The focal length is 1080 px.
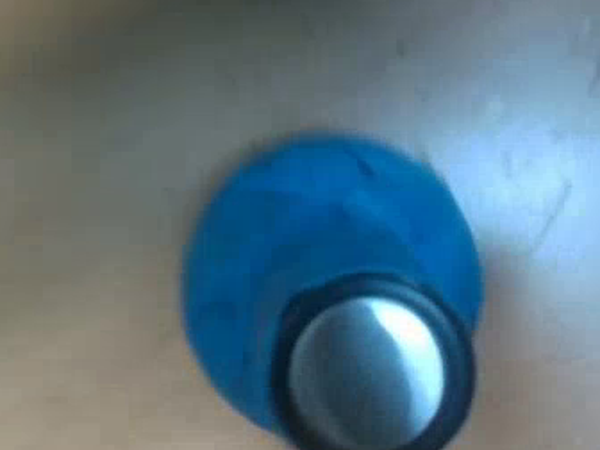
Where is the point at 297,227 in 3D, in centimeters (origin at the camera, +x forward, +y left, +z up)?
(15.9, 0.0, 0.0)

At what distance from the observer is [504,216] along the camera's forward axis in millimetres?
186

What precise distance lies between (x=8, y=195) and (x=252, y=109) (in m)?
0.044

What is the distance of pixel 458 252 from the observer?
0.171 meters

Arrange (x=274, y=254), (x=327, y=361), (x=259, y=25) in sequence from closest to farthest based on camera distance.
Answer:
(x=327, y=361)
(x=274, y=254)
(x=259, y=25)

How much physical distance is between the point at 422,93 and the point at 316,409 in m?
0.080

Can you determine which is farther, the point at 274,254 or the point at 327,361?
the point at 274,254

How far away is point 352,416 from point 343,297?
13 millimetres

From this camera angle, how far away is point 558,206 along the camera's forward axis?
0.186 metres

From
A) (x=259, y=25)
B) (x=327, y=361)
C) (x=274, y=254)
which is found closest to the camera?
(x=327, y=361)

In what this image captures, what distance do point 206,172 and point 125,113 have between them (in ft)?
0.055

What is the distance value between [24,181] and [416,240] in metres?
0.068

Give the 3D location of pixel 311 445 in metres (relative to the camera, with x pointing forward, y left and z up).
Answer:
(0.119, -0.001, -0.024)

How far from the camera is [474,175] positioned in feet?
0.607

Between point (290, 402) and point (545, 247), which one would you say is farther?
point (545, 247)

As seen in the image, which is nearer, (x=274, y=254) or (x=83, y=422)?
(x=274, y=254)

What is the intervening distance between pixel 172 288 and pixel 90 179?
2.3 centimetres

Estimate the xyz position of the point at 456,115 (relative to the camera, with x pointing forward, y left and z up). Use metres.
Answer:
(0.183, -0.026, 0.019)

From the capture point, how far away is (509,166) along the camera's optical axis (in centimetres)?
18.5

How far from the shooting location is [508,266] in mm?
187

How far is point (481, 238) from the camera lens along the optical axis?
0.611 ft

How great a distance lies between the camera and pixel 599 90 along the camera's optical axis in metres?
0.184

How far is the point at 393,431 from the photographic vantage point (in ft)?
0.390
